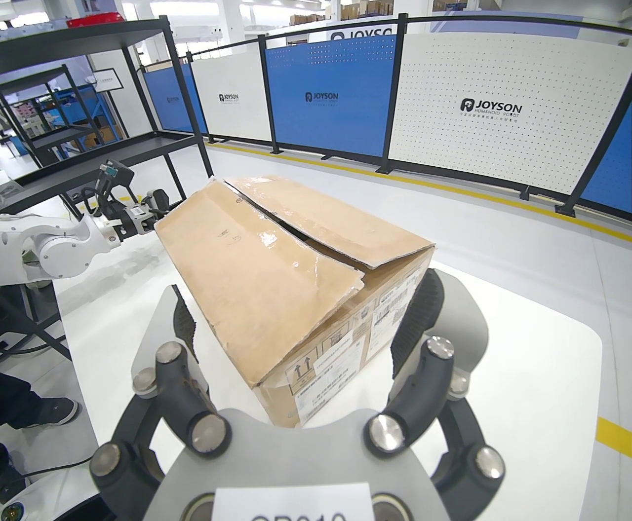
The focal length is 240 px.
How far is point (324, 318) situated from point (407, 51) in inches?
94.82

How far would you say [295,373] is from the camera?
0.198 metres

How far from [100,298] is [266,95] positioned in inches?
115.34

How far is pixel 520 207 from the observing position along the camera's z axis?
1.646m

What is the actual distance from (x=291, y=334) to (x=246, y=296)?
6.0 centimetres

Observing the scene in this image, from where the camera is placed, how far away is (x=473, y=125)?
5.657ft

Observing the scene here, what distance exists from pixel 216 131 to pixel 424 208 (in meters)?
3.148

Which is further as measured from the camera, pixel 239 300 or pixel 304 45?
pixel 304 45

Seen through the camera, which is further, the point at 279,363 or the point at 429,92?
the point at 429,92

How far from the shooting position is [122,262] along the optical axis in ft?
1.824

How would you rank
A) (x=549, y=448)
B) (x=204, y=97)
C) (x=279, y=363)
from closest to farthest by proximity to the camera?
(x=279, y=363)
(x=549, y=448)
(x=204, y=97)

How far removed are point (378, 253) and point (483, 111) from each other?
2205 millimetres

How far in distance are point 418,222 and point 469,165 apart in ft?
2.750

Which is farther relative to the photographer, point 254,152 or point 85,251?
point 254,152

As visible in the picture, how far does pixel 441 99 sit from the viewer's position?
5.779 feet

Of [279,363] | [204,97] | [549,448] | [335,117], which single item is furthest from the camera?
[204,97]

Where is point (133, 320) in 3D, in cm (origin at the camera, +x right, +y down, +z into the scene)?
(-30.5, 10.4, 42.7)

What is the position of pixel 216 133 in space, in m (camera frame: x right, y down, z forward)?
(-1.307, -1.894, 3.461)

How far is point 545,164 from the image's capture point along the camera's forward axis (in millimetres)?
1567

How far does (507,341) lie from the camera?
0.338 m

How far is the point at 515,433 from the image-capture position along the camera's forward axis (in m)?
0.257

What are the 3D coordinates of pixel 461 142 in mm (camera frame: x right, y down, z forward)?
(1279, -977, 1838)

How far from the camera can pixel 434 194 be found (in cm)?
188.9
